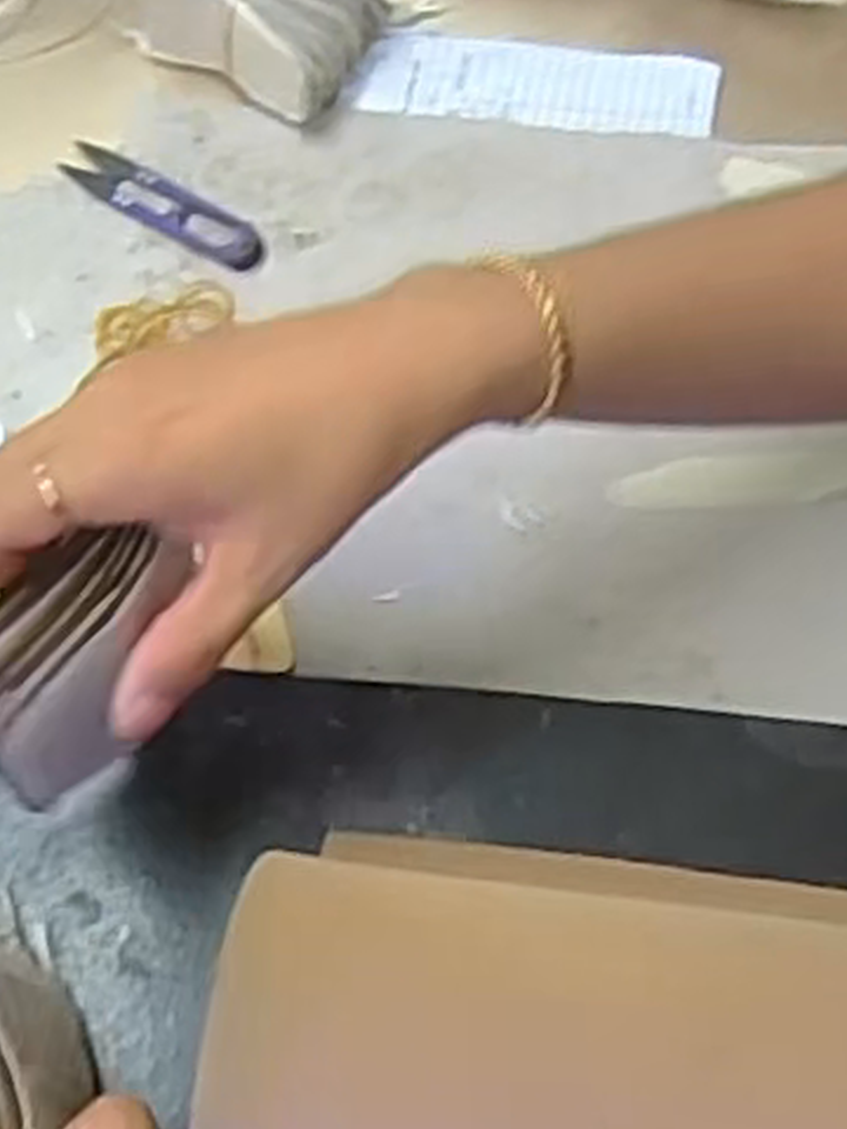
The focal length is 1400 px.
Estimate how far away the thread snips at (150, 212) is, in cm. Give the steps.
Edges: (72, 157), (264, 261)
True size ≈ 8.9 cm
Size in the image = √((264 − 72)² + (261 − 157)²) = 218 px
Distance = focal length × true size / size in the image = 1400 × 8.9 / 218 = 57.2 cm
